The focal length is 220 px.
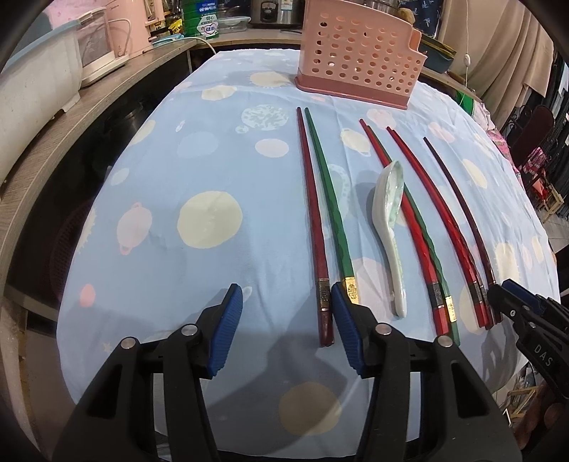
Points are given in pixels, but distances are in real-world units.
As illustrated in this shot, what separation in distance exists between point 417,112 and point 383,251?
27.9cm

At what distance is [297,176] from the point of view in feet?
0.560

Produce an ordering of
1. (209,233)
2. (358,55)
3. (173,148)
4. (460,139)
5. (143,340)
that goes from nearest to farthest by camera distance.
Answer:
1. (143,340)
2. (209,233)
3. (173,148)
4. (358,55)
5. (460,139)

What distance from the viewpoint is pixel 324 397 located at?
0.093m

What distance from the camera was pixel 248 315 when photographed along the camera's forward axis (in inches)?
4.55

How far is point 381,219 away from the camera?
0.145 m

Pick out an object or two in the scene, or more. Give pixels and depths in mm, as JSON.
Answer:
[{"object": "white ceramic spoon", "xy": [389, 213], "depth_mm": 158}, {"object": "pink perforated utensil holder", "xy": [359, 53], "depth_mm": 203}, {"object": "green chopstick", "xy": [327, 198], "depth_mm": 161}, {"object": "dark red chopstick", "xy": [313, 220], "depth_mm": 150}]

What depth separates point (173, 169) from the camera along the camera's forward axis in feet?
0.552

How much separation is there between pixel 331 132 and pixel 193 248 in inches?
6.78

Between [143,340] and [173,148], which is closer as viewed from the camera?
[143,340]

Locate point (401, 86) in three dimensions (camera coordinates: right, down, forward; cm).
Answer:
(17.6, -21.8, 24.2)

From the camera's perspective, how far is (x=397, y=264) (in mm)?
131

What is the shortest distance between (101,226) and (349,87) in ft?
1.099

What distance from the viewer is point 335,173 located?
0.579 feet

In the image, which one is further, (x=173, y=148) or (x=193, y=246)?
(x=173, y=148)

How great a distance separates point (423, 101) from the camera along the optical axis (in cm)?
31.6

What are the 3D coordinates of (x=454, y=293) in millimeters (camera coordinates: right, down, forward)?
(131, 48, 127)

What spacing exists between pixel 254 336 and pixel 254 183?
0.109m
